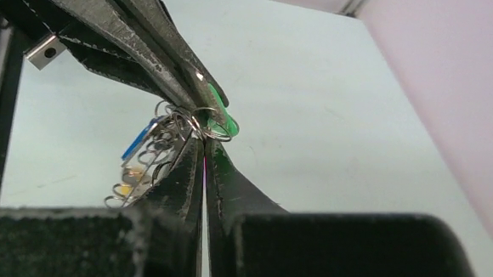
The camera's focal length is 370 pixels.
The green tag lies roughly one centimetre from the fingertips.
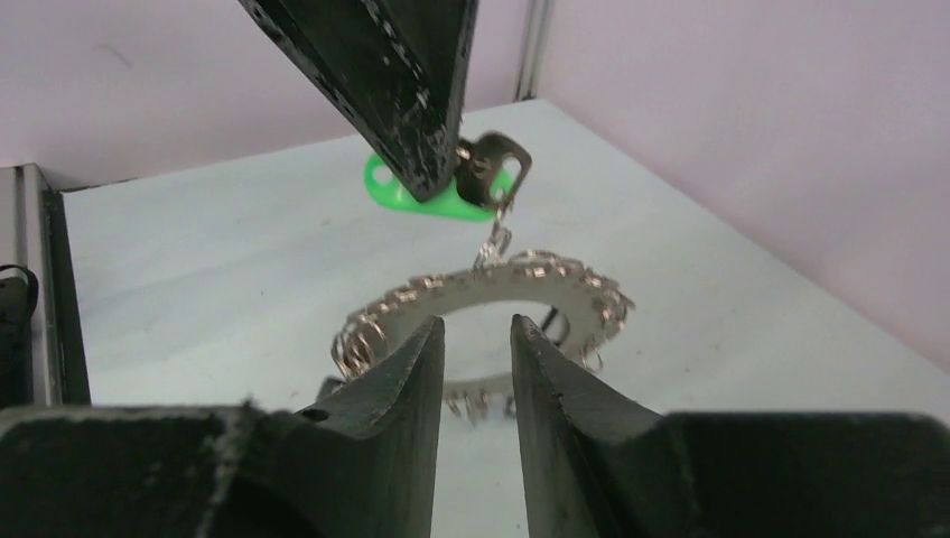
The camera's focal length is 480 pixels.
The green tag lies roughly five centimetres from the fingertips.
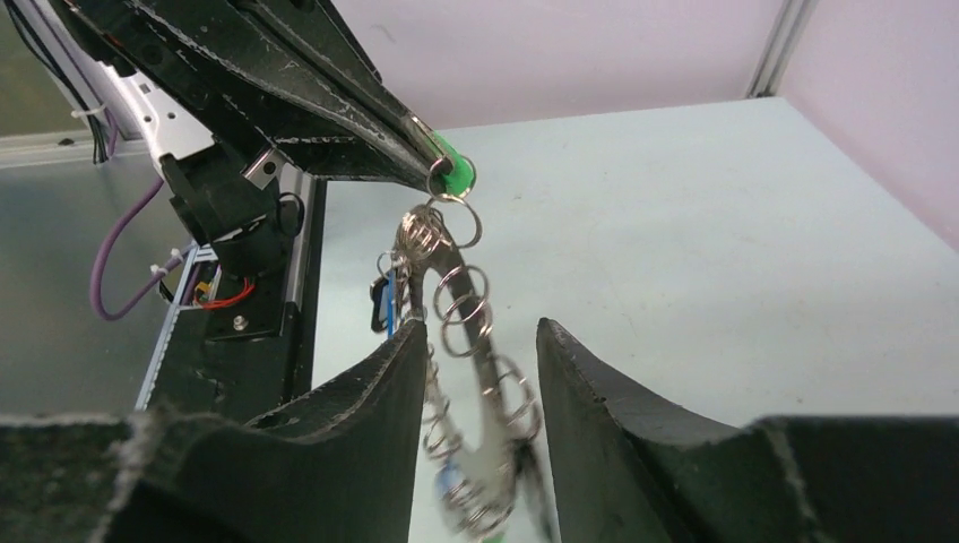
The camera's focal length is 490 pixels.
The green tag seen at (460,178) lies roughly six centimetres from the fingertips.
